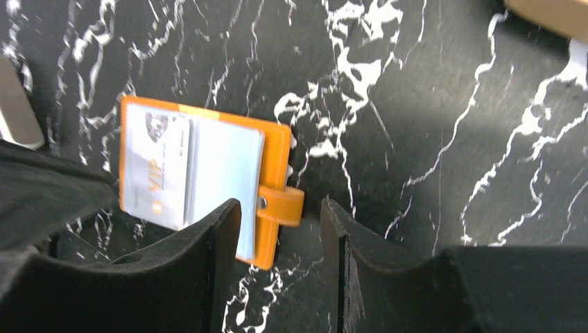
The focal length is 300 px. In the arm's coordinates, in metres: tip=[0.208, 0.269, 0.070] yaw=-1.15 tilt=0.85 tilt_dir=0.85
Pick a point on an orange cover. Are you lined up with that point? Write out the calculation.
Orange cover: pixel (280, 198)
Going straight down, the gripper lands at: (317, 186)
Offset right in the image ~ -0.019 m
Offset up in the image ~ -0.007 m
Image right, in the arm's axes = (cos(yaw), sin(yaw)) = (cos(-1.15), sin(-1.15)) = (0.408, -0.913)
Image up, in the arm's axes = (-sin(yaw), cos(yaw)) = (0.913, 0.408)
Move = offset right * image right + offset up * image up = -0.019 * (0.408, -0.913) + (-0.007) * (0.913, 0.408) = (-0.014, 0.014) m
Goal = tip + move = (0.208, 0.269) + (-0.014, 0.014) = (0.194, 0.283) m
Length of the move = sqrt((-0.014)**2 + 0.014**2) = 0.01980 m
Lined up (within 0.02 m)? 0.01980 < 0.02, so yes
